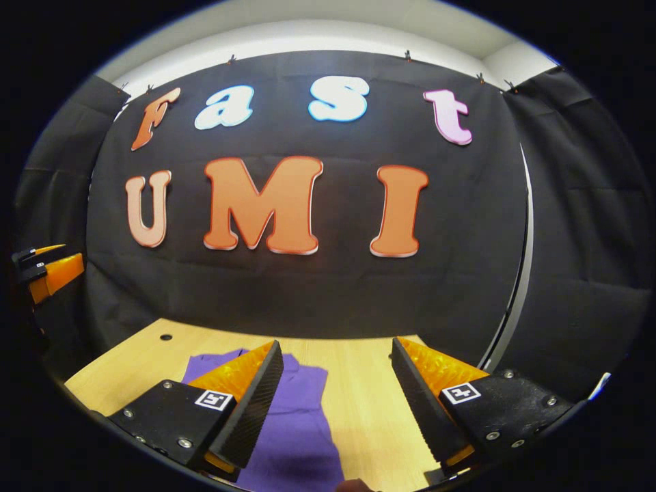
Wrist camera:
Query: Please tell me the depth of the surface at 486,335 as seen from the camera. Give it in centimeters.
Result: 71.2
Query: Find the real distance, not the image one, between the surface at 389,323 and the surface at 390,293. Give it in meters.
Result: 0.147
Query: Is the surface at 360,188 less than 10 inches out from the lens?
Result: No.
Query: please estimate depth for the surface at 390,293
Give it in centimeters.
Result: 69.2
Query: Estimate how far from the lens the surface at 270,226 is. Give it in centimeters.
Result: 59.4
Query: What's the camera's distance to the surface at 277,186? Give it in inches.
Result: 22.3
